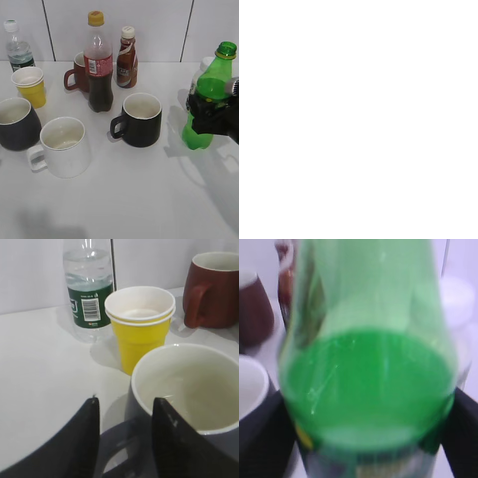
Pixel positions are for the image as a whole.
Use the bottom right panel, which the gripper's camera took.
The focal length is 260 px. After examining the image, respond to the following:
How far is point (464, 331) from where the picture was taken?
32.6 centimetres

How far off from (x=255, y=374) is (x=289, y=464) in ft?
0.256

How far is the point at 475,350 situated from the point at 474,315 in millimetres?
77

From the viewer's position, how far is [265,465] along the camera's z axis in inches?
3.57

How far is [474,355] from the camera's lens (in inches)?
11.47

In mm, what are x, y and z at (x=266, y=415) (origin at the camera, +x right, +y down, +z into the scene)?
(-32, 20, 93)

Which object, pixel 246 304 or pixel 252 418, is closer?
pixel 252 418

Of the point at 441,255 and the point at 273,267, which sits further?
the point at 273,267

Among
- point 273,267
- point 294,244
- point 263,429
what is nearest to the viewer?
point 263,429

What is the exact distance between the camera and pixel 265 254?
43.2 cm

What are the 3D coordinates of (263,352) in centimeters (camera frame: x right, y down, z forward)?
(-11.6, -0.7, 32.7)

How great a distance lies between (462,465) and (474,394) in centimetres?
17.1

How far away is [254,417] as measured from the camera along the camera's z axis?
93mm

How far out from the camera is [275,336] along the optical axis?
354 millimetres

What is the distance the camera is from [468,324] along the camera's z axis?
1.104 ft

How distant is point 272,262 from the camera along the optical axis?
0.436 m

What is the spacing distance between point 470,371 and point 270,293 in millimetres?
358

